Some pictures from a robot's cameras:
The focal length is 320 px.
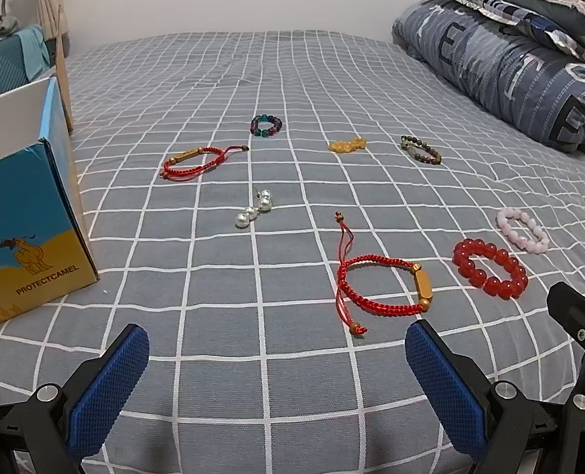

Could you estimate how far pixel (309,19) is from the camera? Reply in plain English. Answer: 1062 mm.
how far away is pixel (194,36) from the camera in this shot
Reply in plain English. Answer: It's 997 mm away.
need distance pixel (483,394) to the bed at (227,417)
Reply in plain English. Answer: I'd say 126 mm.
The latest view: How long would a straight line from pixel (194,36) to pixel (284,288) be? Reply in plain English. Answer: My estimate is 1186 mm.
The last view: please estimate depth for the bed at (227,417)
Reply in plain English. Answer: I'd estimate 142 mm.
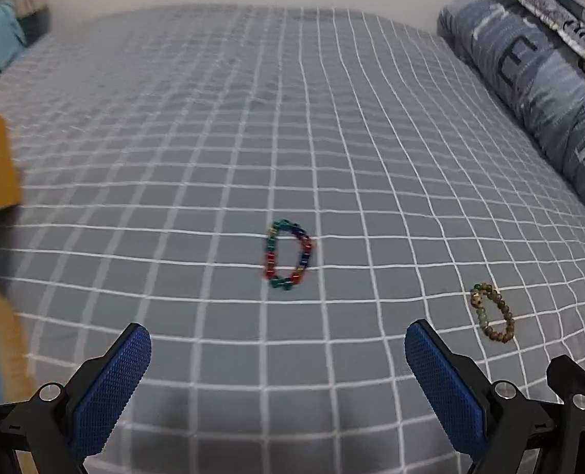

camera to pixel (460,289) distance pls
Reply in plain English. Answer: Depth: 288 mm.
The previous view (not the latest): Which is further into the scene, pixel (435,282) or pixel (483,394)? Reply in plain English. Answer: Pixel (435,282), by depth.
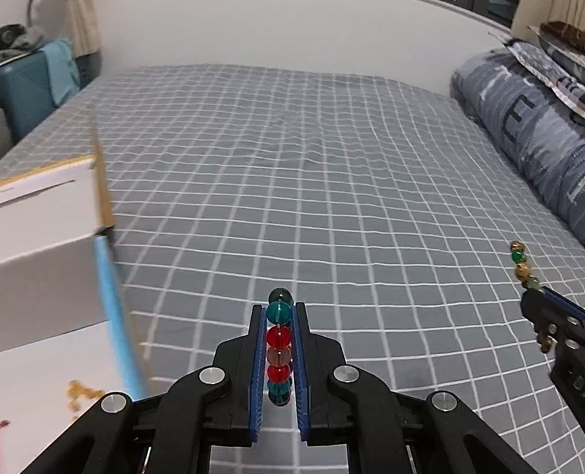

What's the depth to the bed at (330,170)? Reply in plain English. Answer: About 631 mm.
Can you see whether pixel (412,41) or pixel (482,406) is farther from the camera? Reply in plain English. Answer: Pixel (412,41) is further away.
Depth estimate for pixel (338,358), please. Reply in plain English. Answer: It's about 85 mm away.
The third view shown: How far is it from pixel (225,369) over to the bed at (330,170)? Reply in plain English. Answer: That's roughly 585 mm.
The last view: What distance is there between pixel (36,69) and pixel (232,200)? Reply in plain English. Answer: 884 mm
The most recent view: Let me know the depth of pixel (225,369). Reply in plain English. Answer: Depth: 80 mm.
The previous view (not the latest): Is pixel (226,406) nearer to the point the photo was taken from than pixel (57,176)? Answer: Yep.
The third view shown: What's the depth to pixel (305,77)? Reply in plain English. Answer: Estimated at 1011 mm.
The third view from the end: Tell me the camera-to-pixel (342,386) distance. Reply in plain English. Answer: Depth: 156 mm.
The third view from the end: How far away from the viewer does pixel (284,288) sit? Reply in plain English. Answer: 207 mm, roughly.
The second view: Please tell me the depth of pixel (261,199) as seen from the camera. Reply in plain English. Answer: Roughly 343 mm from the viewpoint.
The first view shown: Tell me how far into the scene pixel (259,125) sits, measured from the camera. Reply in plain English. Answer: 445 mm.
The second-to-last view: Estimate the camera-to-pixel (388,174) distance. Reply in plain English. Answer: Roughly 405 mm from the viewpoint.
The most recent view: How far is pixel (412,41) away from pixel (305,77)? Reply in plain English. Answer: My estimate is 446 mm.
